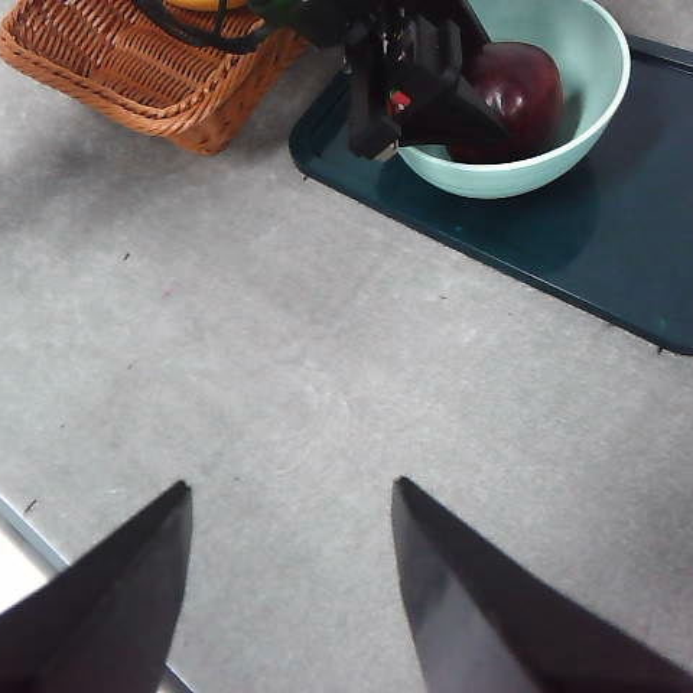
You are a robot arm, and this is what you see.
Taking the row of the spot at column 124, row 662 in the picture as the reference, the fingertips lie above it.
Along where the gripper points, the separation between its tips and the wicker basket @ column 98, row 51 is 41.6 cm.
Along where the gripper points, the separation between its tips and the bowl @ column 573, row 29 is 26.4 cm.
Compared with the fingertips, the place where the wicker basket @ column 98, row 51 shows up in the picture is higher.
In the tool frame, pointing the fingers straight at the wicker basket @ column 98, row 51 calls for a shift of 13.8 cm to the left and 9.9 cm up.
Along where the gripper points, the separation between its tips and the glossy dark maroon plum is 23.4 cm.
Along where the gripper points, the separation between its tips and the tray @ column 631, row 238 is 22.0 cm.
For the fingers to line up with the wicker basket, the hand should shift 13.8 cm to the left.
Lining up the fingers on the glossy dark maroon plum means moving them 10.8 cm to the right and 7.9 cm up.
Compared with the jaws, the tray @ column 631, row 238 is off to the right.
